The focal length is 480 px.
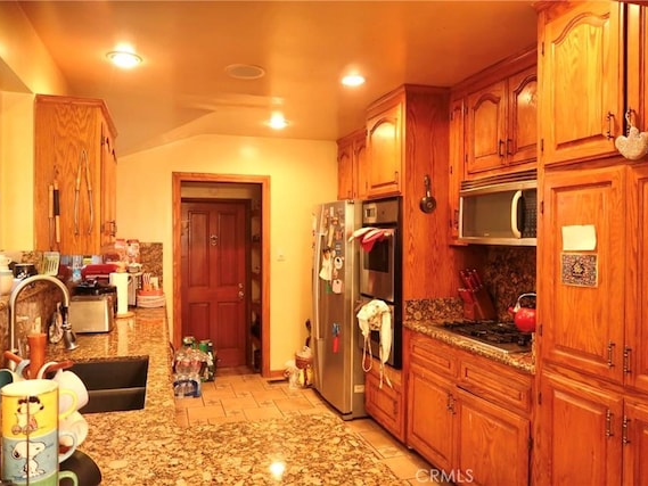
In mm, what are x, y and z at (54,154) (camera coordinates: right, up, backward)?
(-1299, 427, -2252)

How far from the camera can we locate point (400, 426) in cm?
316

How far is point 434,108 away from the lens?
312 cm

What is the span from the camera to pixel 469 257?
3219 mm

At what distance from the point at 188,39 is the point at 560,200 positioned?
5.92 ft

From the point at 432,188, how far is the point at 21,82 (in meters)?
2.32

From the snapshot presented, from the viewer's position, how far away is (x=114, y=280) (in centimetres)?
312

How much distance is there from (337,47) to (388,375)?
2.12m

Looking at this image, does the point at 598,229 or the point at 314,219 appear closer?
the point at 598,229

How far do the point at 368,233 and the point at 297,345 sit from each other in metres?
1.94

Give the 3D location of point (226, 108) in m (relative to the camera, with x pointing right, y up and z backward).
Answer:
(-0.73, 1.00, -3.53)

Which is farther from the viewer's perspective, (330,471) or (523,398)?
(523,398)

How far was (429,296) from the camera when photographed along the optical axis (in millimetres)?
3130

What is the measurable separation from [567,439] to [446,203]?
1.63 meters

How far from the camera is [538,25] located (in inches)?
81.8

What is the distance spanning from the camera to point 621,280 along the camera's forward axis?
1671 mm

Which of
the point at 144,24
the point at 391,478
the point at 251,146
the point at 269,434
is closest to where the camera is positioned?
the point at 391,478

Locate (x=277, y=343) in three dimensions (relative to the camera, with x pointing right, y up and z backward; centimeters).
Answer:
(-47, -100, -473)

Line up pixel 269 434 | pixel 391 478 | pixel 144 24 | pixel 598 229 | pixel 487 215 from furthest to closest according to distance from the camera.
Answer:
pixel 487 215 → pixel 144 24 → pixel 598 229 → pixel 269 434 → pixel 391 478

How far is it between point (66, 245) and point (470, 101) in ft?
7.86

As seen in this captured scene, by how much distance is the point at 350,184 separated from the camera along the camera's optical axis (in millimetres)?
4522

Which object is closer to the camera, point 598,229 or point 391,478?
point 391,478

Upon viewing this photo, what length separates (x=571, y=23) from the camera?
1879 millimetres
